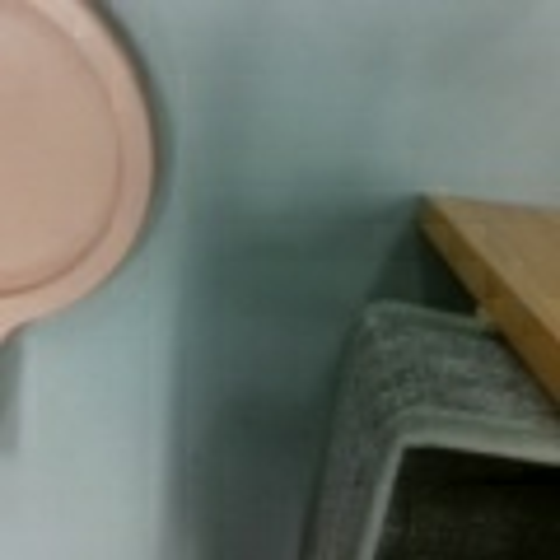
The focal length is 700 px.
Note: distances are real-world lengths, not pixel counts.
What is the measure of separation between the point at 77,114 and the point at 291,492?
19.7 centimetres

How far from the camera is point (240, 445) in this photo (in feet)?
1.087

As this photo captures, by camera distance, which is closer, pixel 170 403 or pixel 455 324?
pixel 455 324

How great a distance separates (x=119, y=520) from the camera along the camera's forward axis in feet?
1.120

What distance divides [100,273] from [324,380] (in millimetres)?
111

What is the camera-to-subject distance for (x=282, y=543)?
35.6 centimetres

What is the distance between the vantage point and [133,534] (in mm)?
345

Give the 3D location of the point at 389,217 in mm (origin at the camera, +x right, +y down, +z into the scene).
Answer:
(36, -35, 293)

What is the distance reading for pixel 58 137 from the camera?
265mm

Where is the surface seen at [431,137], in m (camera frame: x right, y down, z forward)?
(0.051, -0.065, 0.282)

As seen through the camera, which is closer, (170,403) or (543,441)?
(543,441)

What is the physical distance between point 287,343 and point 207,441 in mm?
62

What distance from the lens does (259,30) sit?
0.854 feet

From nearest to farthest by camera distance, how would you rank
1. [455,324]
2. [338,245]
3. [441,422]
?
[441,422] → [455,324] → [338,245]

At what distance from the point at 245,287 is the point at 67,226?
74 millimetres

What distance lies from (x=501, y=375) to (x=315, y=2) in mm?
156

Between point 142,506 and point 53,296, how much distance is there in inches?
4.78

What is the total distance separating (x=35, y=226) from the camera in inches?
10.86

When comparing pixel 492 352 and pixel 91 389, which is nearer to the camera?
pixel 492 352

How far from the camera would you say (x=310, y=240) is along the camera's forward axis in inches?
11.59

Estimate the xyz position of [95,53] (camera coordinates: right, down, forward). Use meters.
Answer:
(-0.069, -0.083, 0.238)

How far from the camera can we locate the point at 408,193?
0.952 ft

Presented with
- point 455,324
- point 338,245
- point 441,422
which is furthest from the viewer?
point 338,245
